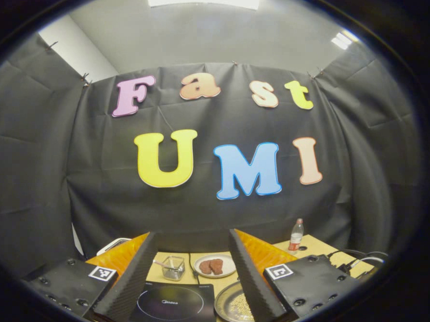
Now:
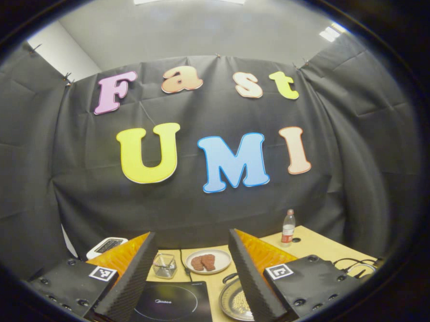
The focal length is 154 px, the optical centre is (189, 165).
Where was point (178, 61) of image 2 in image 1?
[196, 67]
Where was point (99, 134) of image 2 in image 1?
[116, 136]
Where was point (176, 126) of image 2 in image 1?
[194, 133]
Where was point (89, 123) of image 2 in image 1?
[107, 125]
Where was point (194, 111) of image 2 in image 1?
[211, 118]
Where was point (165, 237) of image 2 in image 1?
[177, 240]
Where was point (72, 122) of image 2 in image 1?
[89, 122]
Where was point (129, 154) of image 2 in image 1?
[146, 158]
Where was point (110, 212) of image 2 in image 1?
[123, 213]
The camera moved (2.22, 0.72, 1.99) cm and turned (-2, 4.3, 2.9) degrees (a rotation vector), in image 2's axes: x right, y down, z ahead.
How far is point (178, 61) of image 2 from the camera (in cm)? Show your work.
Same point in image 1: (196, 67)
Lens distortion: too large to triangulate
Depth by eye ≈ 87.8 cm
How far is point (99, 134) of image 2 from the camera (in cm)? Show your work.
Same point in image 1: (116, 136)
Lens distortion: too large to triangulate
Depth by eye ≈ 75.8 cm
